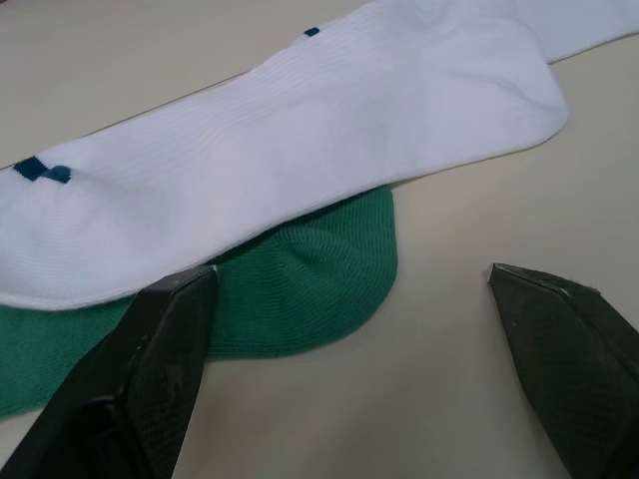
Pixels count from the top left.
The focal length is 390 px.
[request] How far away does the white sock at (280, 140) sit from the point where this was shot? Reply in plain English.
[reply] The camera is separated from the white sock at (280, 140) by 13.4 cm.
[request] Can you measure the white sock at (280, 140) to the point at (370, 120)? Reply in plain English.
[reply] As the crow flies, the white sock at (280, 140) to the point at (370, 120) is 3.2 cm.
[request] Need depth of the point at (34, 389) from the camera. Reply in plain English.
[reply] The camera is separated from the point at (34, 389) by 9.2 cm.
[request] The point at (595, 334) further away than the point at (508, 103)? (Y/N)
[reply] N.
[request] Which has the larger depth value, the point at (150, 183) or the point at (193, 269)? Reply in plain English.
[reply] Of the point at (150, 183) and the point at (193, 269), the camera is farther from the point at (150, 183).
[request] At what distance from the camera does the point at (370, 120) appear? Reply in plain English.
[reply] From the lens, the point at (370, 120) is about 13.6 cm away.
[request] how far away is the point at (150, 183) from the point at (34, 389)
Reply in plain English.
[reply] The point at (150, 183) lies at a distance from the point at (34, 389) of about 6.8 cm.
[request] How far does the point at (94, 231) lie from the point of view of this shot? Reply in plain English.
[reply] From the lens, the point at (94, 231) is about 11.7 cm away.
